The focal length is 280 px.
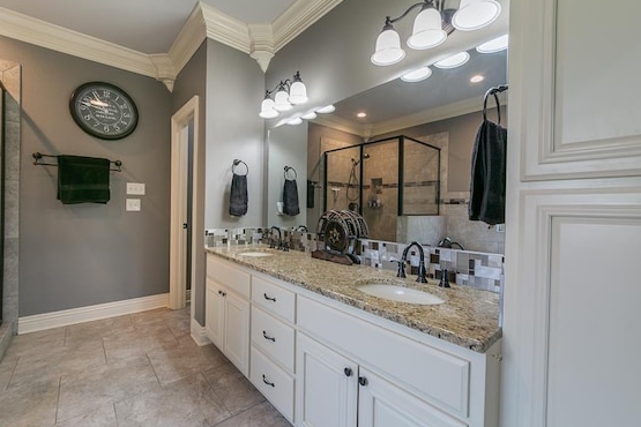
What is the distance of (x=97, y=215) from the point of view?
2718 millimetres

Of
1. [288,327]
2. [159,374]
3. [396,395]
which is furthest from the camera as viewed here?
[159,374]

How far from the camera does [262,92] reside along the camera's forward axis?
2.63 m

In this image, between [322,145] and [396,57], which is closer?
[396,57]

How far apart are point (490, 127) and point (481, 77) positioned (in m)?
0.54

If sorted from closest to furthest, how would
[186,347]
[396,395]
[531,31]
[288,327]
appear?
1. [531,31]
2. [396,395]
3. [288,327]
4. [186,347]

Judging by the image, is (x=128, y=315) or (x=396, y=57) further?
(x=128, y=315)

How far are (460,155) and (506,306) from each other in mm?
754

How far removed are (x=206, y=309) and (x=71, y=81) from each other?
2.56 metres

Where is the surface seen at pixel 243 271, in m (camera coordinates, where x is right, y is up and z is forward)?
(-0.50, -0.37, 1.75)

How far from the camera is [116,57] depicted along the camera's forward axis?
2754 millimetres

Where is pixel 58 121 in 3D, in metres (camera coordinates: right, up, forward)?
(-2.49, 0.87, 2.49)

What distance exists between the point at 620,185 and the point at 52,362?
3.17 m

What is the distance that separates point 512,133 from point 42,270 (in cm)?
363

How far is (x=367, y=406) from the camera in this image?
1.04m

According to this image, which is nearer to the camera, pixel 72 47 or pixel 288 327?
pixel 288 327

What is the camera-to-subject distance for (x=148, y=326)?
104 inches

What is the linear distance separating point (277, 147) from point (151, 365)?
1.99m

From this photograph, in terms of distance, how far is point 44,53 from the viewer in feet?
7.96

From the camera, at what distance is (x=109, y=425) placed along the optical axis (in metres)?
1.42

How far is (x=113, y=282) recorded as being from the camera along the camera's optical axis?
111 inches

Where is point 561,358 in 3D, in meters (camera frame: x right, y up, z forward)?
(0.62, -0.37, 0.77)

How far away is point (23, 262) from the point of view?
237 cm
